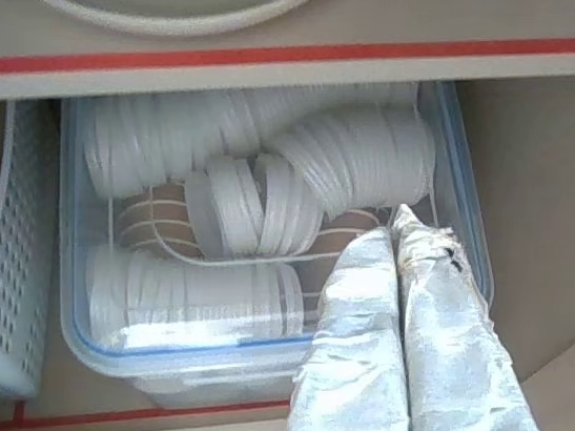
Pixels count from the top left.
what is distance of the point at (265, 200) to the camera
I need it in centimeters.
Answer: 51.9cm.
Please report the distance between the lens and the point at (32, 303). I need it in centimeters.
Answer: 61.8cm or so.
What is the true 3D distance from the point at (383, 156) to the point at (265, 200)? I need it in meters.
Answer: About 0.104m, straight-line.
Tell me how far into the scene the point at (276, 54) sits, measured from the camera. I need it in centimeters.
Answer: 31.9cm, roughly.
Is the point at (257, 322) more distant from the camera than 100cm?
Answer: no
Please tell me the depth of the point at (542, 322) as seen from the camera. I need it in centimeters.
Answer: 45.1cm.
